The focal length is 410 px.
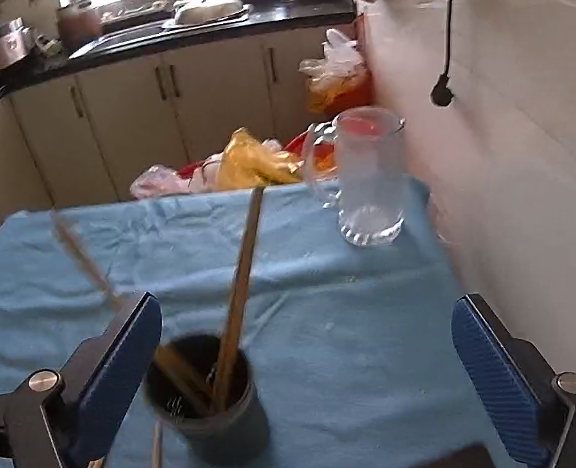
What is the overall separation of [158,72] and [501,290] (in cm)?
131.0

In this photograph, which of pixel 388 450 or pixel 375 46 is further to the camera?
pixel 375 46

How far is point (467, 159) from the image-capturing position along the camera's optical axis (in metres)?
0.604

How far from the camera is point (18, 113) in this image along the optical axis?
4.561 feet

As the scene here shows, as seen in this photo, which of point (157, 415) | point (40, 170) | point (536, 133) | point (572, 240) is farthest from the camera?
point (40, 170)

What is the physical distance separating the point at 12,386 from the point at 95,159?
138.1cm

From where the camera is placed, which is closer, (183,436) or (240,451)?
(183,436)

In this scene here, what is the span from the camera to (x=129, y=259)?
52.0 cm

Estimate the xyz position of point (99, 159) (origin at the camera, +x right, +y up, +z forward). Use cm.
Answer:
(-79.4, 29.1, 156.4)

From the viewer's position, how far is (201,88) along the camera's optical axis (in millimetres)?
1399

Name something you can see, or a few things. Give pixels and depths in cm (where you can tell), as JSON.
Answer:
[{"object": "clear glass mug", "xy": [370, 184]}, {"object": "blue cloth", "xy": [347, 324], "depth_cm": 40.9}, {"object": "dark round holder", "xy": [216, 423], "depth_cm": 24.7}]

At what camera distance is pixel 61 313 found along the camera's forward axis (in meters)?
0.451

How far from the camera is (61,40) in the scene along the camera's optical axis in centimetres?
155.7

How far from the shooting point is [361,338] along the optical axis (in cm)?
39.5

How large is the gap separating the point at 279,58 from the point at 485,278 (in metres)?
1.075

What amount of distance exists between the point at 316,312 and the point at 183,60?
1.205 m

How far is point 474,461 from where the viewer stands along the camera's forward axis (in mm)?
268

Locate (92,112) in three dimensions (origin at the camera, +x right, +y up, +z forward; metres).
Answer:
(-0.777, 0.455, 1.424)
